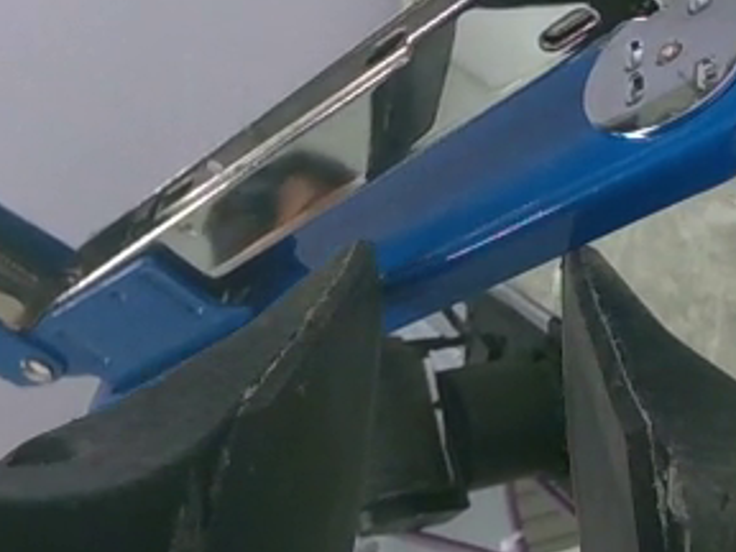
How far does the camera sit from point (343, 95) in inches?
5.74

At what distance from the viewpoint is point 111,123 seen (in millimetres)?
707

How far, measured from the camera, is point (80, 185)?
715mm

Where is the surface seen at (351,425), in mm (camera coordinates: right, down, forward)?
(-2, 18, 129)

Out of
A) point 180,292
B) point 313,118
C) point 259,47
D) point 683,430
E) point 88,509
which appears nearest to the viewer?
point 88,509

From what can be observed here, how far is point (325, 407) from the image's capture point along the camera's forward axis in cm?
11.3

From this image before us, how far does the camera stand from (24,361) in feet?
0.630

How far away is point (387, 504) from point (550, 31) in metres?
0.360

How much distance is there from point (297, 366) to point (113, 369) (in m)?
0.102

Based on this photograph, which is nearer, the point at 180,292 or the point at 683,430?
the point at 683,430

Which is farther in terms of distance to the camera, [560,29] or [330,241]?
[330,241]

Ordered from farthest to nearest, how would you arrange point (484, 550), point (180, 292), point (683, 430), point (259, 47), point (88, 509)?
1. point (259, 47)
2. point (484, 550)
3. point (180, 292)
4. point (683, 430)
5. point (88, 509)

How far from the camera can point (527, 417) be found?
1.672ft

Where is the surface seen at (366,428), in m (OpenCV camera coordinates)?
(0.000, 0.020, 0.142)

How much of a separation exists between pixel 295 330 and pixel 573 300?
0.033 m

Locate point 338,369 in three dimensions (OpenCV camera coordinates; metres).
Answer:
(-0.003, 0.010, 0.120)

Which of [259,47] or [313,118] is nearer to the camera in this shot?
[313,118]

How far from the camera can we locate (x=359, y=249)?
0.141 meters

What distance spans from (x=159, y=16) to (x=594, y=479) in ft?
2.097

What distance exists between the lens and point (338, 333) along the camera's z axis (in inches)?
4.69

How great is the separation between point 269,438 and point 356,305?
0.043 m

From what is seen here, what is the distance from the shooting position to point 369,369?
5.60 inches

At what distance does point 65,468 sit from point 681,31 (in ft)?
0.279
